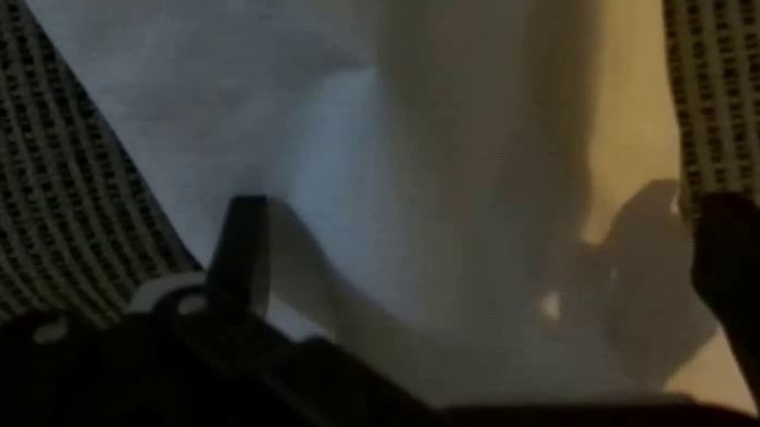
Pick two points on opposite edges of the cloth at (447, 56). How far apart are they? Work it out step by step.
True size ~ 11.2 cm
Edges: (100, 106), (661, 26)
Size in pixels = sqrt((661 - 100)**2 + (106 - 26)**2) = 567 px
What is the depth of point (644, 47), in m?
0.16
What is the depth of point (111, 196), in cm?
18.4
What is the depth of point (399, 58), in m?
0.14
